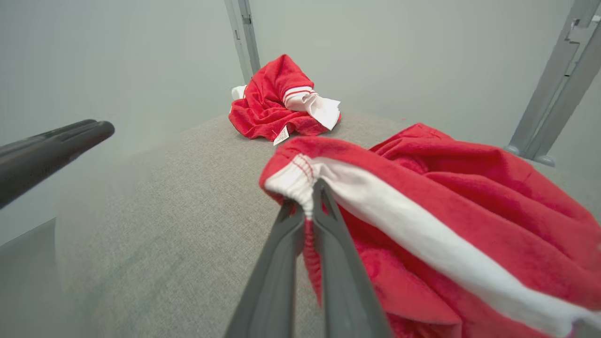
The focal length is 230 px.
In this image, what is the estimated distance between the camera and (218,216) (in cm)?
25.3

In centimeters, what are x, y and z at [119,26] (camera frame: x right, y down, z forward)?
(-52.5, -40.4, 64.7)

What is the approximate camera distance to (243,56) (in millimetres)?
970

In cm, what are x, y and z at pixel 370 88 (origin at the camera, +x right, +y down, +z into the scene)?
(21.8, -24.8, 73.0)

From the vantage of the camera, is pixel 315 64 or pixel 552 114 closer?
pixel 552 114

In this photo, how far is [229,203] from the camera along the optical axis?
0.27 m

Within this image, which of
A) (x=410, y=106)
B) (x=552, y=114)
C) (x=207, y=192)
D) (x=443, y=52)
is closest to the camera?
(x=207, y=192)

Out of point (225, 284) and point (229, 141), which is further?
point (229, 141)

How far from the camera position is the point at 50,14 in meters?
0.54

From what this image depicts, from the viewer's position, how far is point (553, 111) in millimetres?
452

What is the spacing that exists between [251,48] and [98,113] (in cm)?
61.6

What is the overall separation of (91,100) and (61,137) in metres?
0.74

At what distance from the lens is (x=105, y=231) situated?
268 millimetres

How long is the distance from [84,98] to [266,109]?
623 mm

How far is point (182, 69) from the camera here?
81.3 centimetres

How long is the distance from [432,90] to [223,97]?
0.76 meters

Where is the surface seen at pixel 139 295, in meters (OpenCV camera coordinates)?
(-0.144, 0.114, 0.202)

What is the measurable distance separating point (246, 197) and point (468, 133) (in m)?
0.60

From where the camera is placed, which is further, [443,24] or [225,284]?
[443,24]

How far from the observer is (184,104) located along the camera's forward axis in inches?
33.99

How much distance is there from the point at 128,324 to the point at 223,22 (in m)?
0.96

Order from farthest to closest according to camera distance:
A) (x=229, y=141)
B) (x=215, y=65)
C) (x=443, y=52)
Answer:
(x=215, y=65) → (x=443, y=52) → (x=229, y=141)

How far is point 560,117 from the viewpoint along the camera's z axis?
1.468 ft
